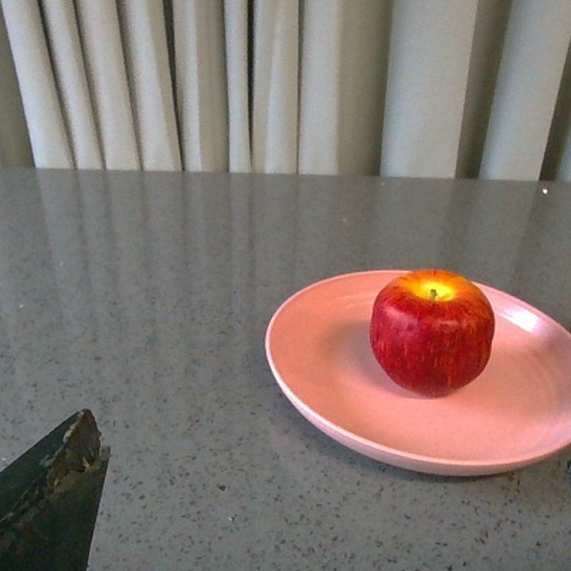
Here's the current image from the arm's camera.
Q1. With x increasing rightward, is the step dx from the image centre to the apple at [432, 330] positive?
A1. Yes

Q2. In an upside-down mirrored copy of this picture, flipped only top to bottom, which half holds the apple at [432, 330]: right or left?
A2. Right

